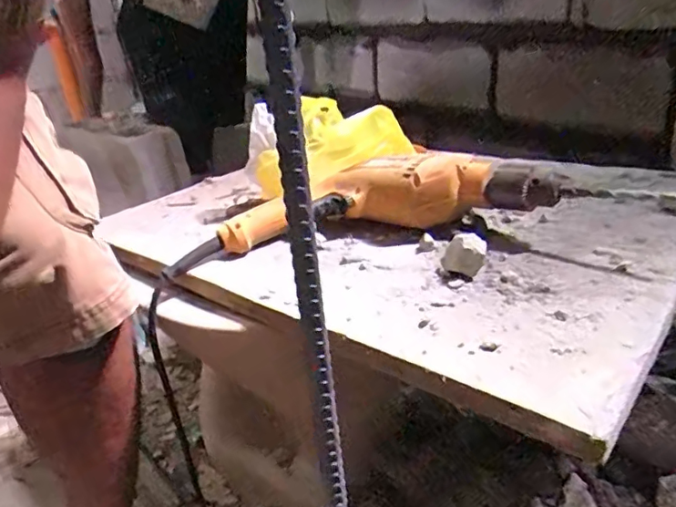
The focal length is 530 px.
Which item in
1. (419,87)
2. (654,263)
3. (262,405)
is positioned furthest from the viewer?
(419,87)

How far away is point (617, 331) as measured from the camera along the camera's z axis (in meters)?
0.360

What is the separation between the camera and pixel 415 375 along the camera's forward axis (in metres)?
0.352

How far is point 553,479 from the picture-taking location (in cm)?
55.0

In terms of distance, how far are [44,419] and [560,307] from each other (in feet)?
1.508

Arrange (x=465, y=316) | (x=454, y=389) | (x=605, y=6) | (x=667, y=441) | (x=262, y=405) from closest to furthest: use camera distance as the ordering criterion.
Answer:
(x=454, y=389) < (x=465, y=316) < (x=667, y=441) < (x=262, y=405) < (x=605, y=6)

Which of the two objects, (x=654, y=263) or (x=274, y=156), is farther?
(x=274, y=156)

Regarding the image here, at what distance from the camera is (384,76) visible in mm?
1600

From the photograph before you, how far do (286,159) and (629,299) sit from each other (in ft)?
1.048

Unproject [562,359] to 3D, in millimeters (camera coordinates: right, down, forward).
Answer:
(143, 68, 339)

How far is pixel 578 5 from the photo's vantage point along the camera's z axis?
1134 millimetres

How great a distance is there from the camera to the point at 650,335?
348 mm

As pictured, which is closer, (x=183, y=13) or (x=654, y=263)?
(x=654, y=263)

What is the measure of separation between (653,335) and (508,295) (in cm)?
9.9

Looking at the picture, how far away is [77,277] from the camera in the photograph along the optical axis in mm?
392

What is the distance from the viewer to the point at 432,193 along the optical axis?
487 millimetres

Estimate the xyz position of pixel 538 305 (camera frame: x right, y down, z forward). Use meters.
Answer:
(0.148, 0.039, 0.392)

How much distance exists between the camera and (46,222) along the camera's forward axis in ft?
1.253

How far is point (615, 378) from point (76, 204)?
392mm

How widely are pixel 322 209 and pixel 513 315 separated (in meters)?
0.235

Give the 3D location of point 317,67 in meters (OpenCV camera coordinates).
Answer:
(-0.068, -0.620, 1.774)

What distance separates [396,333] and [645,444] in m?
0.339

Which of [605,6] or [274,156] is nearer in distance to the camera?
[274,156]
